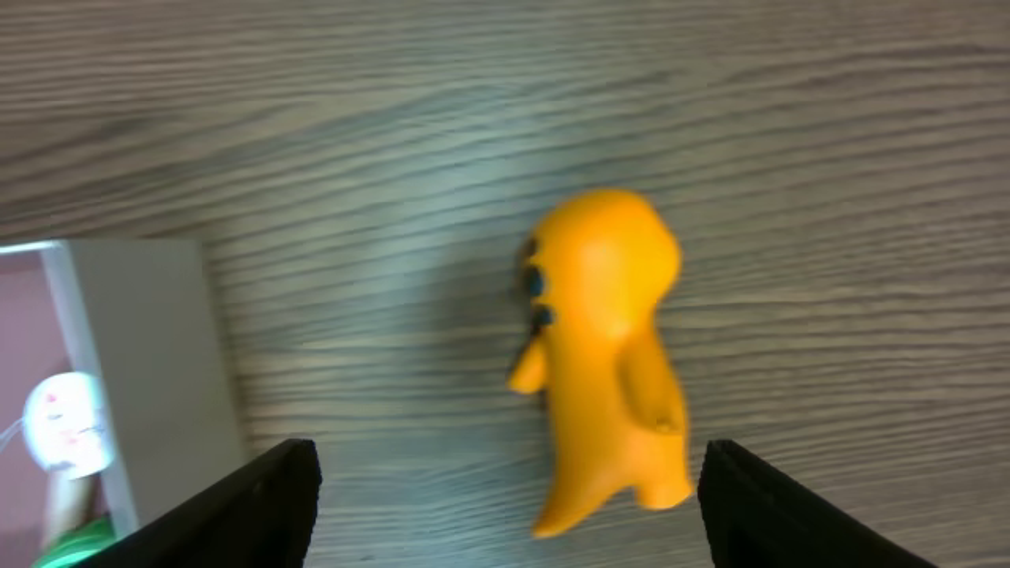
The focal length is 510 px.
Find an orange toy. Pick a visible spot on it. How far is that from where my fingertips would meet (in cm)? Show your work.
Where the fingertips would meet: pixel (499, 469), depth ≈ 9.5 cm
Orange toy: pixel (602, 253), depth ≈ 20.5 cm
Forward = object depth - fingertip depth = 20.5 - 9.5 = 11.0 cm
Right of the fingertips ≈ 4.1 cm
Down from the fingertips ≈ -4.6 cm
Straight-line distance = √(forward² + right² + down²) = √(11.0² + 4.1² + (-4.6)²) = 12.6 cm
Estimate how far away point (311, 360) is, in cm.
26.0
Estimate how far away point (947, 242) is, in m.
0.27
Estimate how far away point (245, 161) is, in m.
0.25
